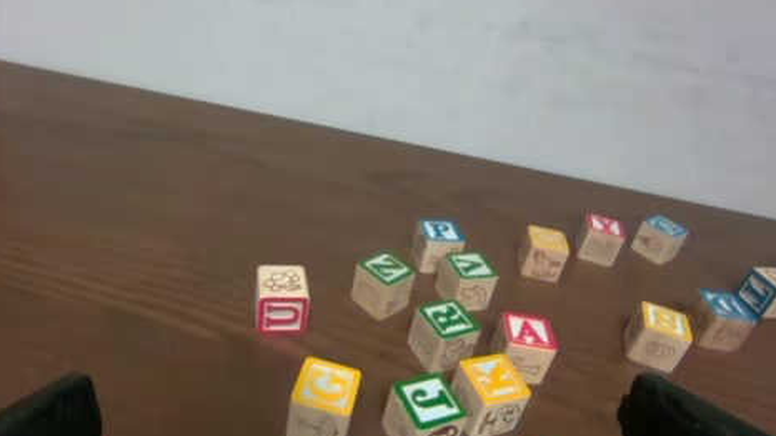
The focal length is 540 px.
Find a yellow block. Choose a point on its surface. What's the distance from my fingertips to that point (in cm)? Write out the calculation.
Where the fingertips would meet: at (351, 406), depth ≈ 9.5 cm
Yellow block: at (328, 381), depth ≈ 27.1 cm
Ahead = object depth − fingertip depth = 27.1 − 9.5 = 17.6 cm
Right of the fingertips ≈ -1.3 cm
Down from the fingertips ≈ 5.0 cm
Total distance = √(ahead² + right² + down²) = √(17.6² + (-1.3)² + 5.0²) = 18.3 cm
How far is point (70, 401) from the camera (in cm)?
8.8
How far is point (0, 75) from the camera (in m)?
0.61
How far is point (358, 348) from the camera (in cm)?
33.6
